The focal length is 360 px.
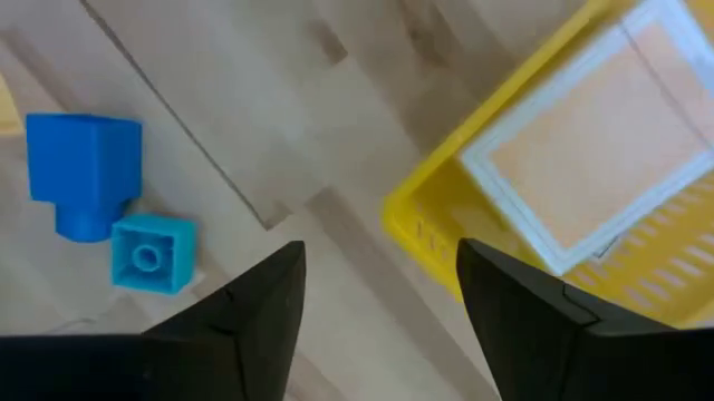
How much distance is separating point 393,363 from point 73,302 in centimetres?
18.5

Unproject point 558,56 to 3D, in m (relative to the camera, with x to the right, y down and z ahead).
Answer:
(0.072, -0.051, 0.128)

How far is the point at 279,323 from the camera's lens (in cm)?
7.8

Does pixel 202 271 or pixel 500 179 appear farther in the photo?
pixel 202 271

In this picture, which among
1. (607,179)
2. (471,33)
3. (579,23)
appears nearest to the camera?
(579,23)

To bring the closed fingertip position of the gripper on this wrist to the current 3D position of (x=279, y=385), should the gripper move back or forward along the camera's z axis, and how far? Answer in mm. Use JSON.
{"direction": "back", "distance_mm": 29}

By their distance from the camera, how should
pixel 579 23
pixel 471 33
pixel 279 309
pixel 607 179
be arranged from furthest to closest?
1. pixel 471 33
2. pixel 607 179
3. pixel 579 23
4. pixel 279 309

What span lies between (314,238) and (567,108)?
0.13 metres

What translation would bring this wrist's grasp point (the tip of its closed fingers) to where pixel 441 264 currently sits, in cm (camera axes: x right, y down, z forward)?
(2.1, 0.6, 2.3)

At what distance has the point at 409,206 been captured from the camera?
0.452 ft

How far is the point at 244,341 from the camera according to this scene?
0.06 m

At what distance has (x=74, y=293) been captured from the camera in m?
0.20

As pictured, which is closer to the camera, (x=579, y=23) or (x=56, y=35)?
(x=579, y=23)

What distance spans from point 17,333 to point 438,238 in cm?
24.9

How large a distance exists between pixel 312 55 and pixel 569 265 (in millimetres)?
144

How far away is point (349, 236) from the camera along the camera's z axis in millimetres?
188

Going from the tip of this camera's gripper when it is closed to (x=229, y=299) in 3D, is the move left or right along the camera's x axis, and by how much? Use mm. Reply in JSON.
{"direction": "left", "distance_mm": 35}

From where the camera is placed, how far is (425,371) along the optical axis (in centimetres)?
20.3

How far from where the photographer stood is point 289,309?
3.38 inches

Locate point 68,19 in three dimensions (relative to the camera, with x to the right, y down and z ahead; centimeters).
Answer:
(-13.8, -8.6, 17.2)

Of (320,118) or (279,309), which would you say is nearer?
(279,309)

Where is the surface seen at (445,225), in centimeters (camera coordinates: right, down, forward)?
(4.4, 1.3, 17.6)

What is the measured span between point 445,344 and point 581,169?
0.12m

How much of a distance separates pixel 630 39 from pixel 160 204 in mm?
218

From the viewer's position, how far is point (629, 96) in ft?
0.43

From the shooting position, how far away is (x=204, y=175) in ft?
0.61

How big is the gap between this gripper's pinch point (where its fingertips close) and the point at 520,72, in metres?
0.07
